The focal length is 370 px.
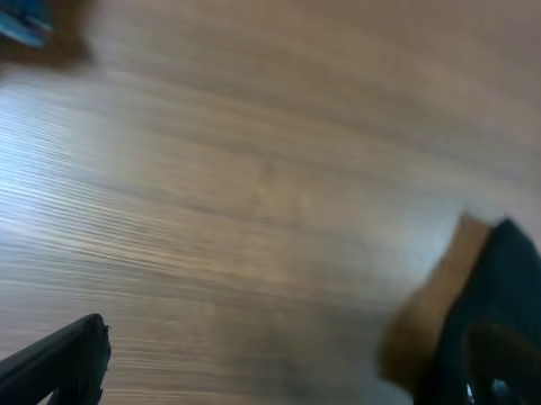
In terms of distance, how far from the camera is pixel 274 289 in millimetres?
296

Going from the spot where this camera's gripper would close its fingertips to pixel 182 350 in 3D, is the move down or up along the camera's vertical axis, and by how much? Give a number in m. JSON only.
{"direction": "down", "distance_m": 0.076}

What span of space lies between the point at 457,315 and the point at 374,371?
97 millimetres

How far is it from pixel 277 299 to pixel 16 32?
251mm

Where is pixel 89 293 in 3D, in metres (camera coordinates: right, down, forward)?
(-0.127, 0.064, 0.262)

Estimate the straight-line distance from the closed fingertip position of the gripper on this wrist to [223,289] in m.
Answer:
0.197

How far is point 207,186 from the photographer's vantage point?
28.8 cm

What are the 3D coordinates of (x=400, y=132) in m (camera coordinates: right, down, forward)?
(0.123, -0.066, 0.338)

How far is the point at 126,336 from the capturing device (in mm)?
266

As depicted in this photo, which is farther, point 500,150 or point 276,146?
point 500,150

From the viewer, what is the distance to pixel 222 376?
0.280m

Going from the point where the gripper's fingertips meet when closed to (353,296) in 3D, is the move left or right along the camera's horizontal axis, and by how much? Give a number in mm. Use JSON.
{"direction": "right", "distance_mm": 68}

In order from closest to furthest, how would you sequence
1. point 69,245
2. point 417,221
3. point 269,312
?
point 69,245, point 269,312, point 417,221

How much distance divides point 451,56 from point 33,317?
0.425m

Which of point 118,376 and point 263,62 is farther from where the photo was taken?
point 263,62

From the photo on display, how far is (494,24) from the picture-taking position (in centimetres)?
37.9

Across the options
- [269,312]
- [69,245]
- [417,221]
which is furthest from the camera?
[417,221]

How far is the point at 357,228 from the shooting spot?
319 millimetres

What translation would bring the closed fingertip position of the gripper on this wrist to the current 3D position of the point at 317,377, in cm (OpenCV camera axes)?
(3.5, 11.1, 20.4)

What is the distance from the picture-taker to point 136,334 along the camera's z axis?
0.877 feet

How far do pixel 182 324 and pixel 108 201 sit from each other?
105 mm

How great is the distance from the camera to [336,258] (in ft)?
1.021

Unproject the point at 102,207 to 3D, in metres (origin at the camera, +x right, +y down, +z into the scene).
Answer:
(-0.120, 0.004, 0.268)

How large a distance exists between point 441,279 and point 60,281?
1.040ft

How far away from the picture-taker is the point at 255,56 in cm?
30.6

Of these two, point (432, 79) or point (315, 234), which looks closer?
point (315, 234)

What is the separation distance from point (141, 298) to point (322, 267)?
0.144 metres
